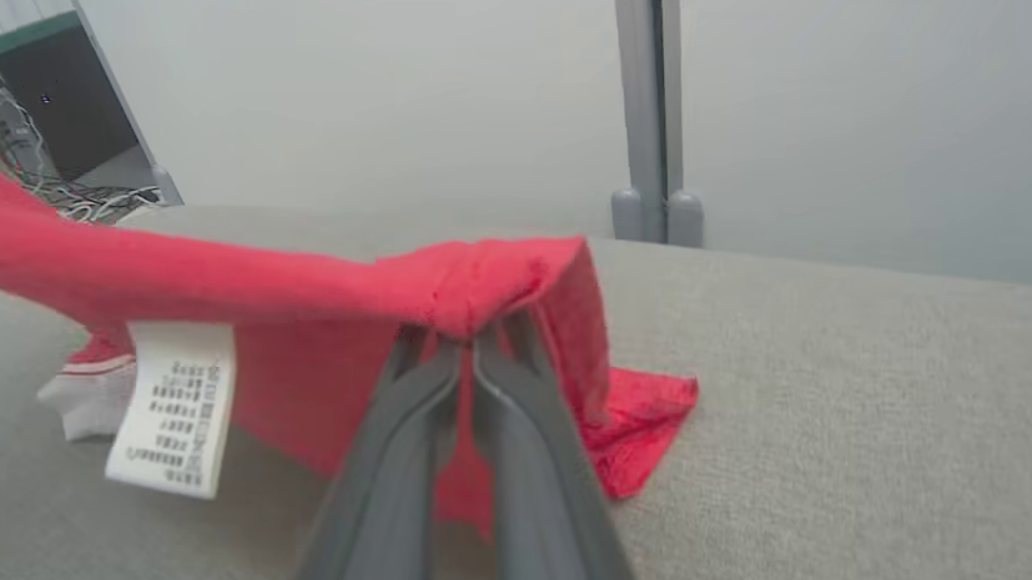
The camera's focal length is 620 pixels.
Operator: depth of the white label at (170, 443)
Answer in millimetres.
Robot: About 113 mm from the camera.
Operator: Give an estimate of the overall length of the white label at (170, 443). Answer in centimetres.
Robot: Looks like 3 cm.
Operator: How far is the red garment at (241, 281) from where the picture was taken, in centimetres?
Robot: Somewhere near 11 cm.
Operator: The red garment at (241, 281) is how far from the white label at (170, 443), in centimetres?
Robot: Just about 3 cm.
